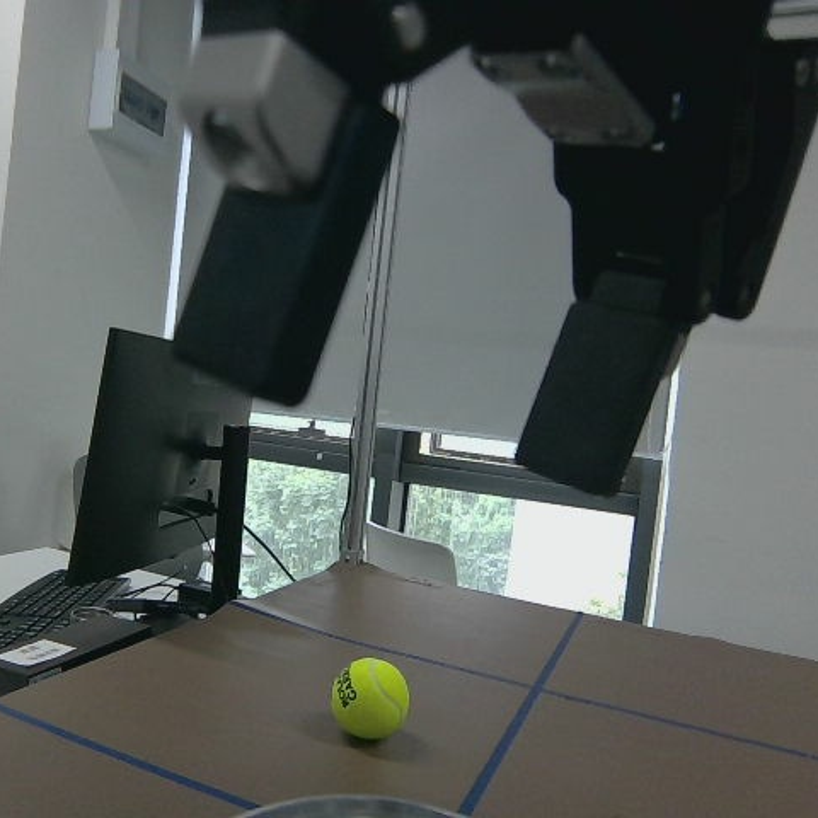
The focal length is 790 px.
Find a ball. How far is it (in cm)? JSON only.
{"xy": [368, 689], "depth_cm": 67.6}
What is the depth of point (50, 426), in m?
2.389
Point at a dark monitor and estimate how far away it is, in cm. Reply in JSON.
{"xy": [164, 478], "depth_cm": 110.5}
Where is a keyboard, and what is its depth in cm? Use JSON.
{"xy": [34, 612], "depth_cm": 119.3}
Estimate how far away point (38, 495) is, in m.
2.375
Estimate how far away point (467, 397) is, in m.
2.487
